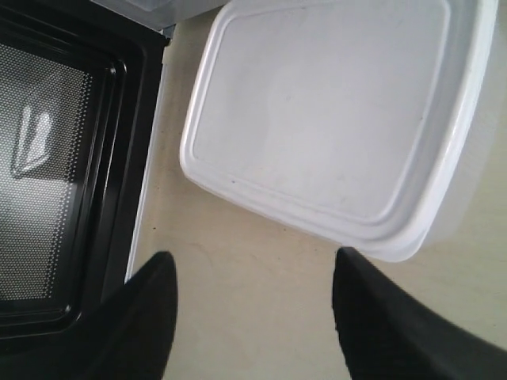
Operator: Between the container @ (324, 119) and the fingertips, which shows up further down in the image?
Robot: the fingertips
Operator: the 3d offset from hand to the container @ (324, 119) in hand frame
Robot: 41 millimeters to the right, 25 millimeters up, 107 millimeters forward
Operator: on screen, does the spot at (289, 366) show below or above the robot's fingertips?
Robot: below
